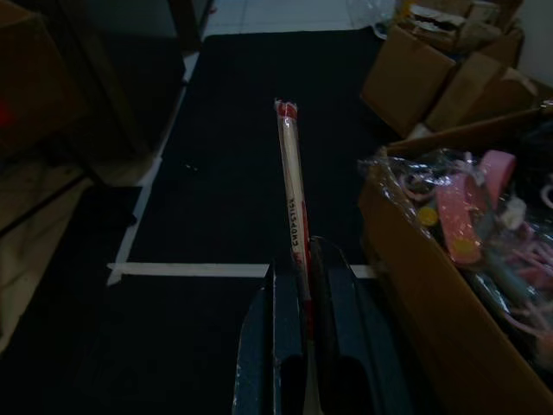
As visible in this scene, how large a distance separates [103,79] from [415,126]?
86.6 cm

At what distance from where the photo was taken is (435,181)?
535 millimetres

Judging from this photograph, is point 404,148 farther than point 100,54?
No

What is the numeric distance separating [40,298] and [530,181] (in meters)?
1.090

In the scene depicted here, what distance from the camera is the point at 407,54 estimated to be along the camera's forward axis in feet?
3.290

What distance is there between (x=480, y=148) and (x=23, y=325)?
108.8 cm

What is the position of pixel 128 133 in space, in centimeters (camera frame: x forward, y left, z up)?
(106.6, 45.0, 20.6)

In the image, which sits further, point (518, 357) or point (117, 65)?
point (117, 65)

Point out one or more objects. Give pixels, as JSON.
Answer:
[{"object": "long thin stick-shaped wrapper", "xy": [290, 199]}]

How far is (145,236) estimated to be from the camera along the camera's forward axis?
969 mm

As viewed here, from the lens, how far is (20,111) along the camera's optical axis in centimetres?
59.1

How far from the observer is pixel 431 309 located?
57.4 centimetres

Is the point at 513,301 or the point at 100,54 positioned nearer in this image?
the point at 513,301

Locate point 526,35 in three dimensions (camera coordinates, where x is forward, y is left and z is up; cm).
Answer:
(94.4, -66.5, 44.1)

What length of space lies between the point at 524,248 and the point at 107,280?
34.65 inches

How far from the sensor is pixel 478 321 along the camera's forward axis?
47.8cm

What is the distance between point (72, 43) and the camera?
0.866 m

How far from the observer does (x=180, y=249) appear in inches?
36.70
